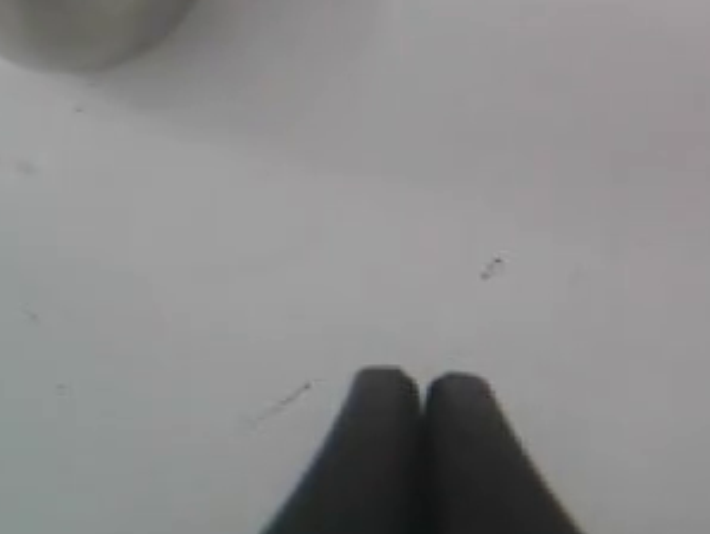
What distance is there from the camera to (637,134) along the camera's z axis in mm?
338

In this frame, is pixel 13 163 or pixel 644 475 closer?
pixel 644 475

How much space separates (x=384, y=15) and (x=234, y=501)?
5.92 inches

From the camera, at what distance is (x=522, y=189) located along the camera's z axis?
0.332 metres

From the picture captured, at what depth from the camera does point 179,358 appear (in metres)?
0.316

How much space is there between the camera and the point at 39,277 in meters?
0.325

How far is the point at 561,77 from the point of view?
345mm

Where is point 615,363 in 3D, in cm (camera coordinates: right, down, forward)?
(7.0, 2.6, 31.2)

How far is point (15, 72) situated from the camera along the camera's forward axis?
350mm

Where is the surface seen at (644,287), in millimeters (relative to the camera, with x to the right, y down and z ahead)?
(80, 6, 320)

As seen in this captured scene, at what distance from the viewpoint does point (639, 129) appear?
13.31 inches

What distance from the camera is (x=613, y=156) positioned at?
13.20 inches

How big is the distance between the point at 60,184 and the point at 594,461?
0.540 ft

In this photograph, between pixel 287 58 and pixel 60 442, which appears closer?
pixel 60 442

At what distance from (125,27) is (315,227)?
0.246ft

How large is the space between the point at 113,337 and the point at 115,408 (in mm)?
19

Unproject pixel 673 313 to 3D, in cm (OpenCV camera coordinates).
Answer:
(8.7, 1.3, 31.7)

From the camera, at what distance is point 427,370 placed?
12.32 inches

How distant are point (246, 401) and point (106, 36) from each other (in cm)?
10.5

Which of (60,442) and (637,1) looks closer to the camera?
(60,442)

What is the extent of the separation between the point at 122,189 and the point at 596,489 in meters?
0.153
